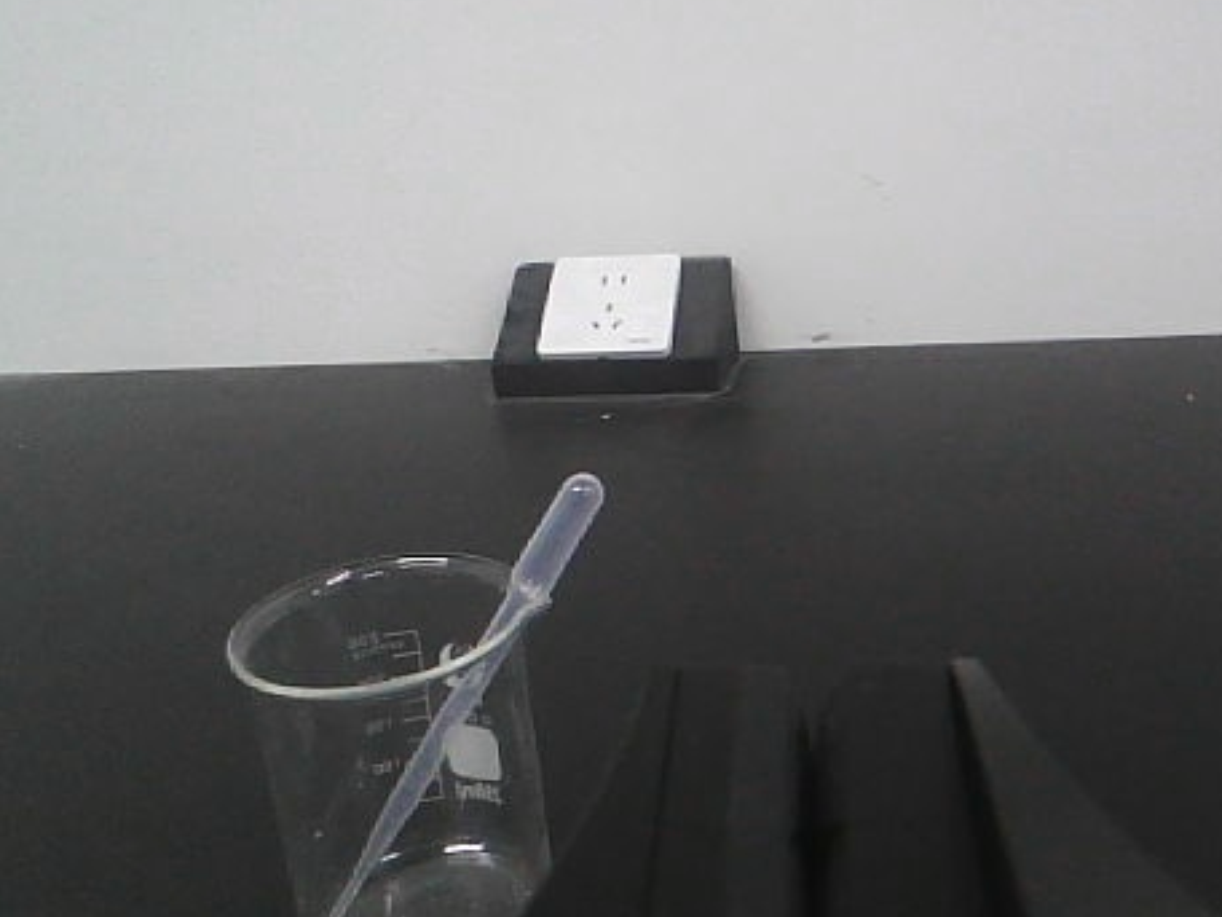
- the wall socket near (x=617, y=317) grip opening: 0.085 meters.
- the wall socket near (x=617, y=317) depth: 0.842 meters.
